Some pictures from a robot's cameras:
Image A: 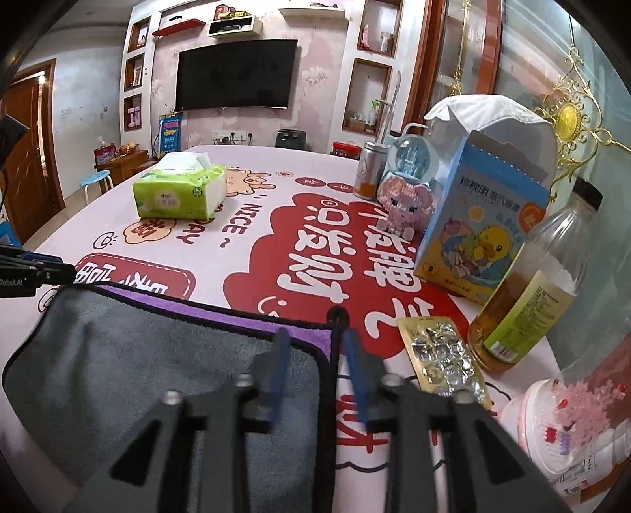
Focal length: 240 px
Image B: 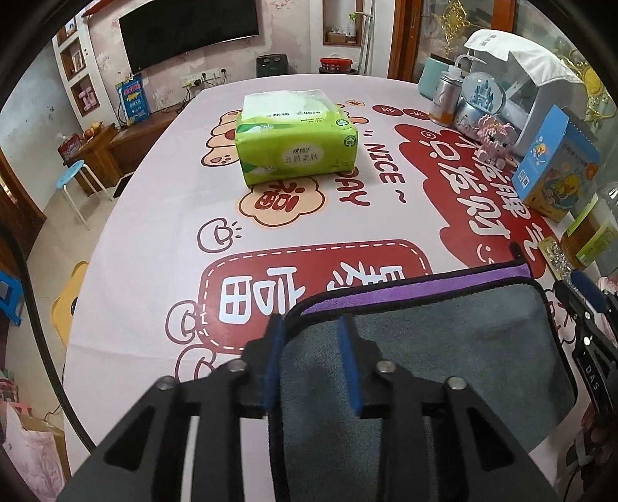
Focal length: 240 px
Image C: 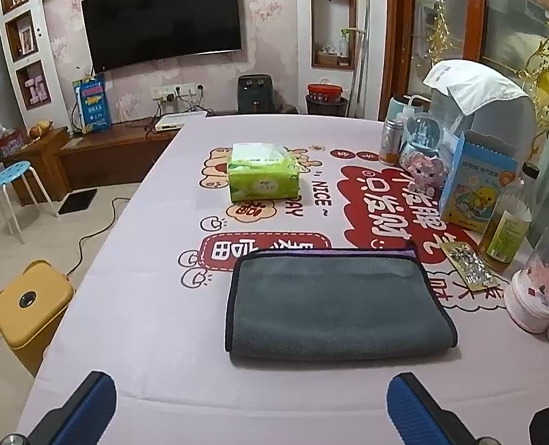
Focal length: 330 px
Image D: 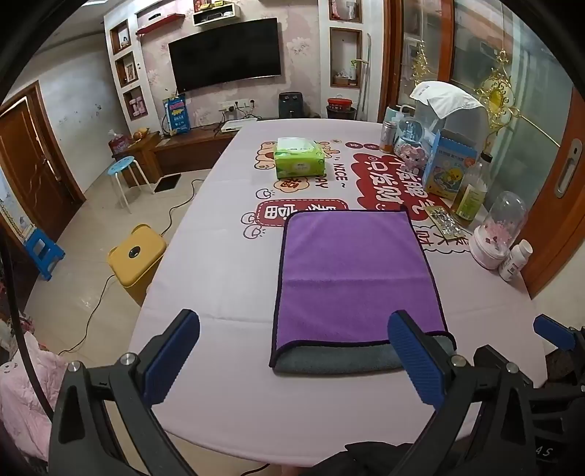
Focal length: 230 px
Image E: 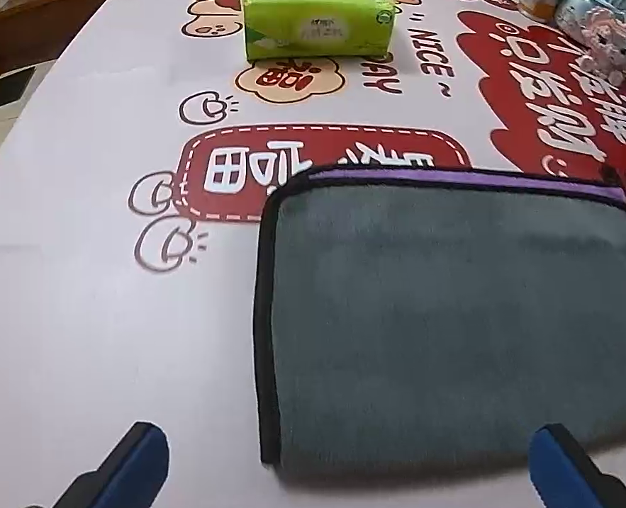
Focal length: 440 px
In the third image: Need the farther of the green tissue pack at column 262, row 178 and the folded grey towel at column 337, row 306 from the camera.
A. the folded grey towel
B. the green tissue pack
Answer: B
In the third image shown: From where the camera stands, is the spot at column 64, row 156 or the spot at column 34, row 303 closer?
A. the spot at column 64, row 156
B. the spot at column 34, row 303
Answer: B
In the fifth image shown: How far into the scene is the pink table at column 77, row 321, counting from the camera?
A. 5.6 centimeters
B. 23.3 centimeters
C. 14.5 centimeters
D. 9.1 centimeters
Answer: B
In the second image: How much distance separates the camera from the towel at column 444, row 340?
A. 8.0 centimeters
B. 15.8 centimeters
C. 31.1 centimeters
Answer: B
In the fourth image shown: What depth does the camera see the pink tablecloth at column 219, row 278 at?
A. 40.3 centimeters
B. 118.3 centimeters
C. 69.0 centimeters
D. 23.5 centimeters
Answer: A
